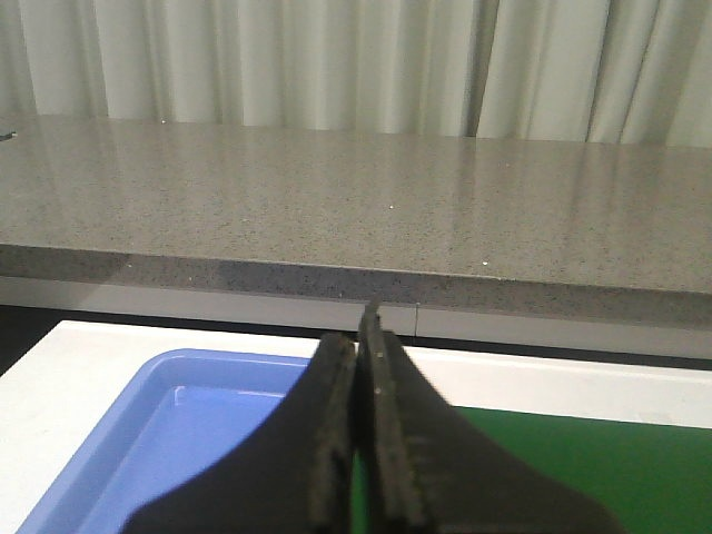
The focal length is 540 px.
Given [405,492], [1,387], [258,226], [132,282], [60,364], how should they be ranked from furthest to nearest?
1. [258,226]
2. [132,282]
3. [60,364]
4. [1,387]
5. [405,492]

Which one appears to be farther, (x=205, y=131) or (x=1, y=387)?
(x=205, y=131)

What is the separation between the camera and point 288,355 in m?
0.603

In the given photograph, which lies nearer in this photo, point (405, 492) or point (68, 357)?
point (405, 492)

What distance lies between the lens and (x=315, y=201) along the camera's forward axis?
0.772 metres

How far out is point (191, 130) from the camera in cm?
114.0

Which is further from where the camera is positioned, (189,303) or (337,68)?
(337,68)

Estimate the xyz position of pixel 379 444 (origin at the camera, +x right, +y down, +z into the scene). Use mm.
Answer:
(3, 28, 75)

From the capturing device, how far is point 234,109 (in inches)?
46.63

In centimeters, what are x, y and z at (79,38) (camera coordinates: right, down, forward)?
(-58.9, -43.3, 116.8)

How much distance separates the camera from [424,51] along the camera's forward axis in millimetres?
1093

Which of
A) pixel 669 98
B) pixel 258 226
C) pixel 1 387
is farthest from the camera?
pixel 669 98

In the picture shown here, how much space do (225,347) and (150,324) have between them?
11.2 centimetres

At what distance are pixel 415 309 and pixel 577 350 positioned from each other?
185mm

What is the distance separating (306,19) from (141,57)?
0.372 metres

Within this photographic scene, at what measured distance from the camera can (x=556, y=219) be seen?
0.723 m

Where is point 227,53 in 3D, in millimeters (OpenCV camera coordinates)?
(-268, -390, 1137)

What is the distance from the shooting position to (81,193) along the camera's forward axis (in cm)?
78.0

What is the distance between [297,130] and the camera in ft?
3.813

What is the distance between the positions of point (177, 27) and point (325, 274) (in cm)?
75.2

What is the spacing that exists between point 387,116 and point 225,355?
27.93 inches

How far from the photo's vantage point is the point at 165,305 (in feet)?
2.112

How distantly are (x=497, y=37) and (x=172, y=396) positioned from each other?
86.8 centimetres
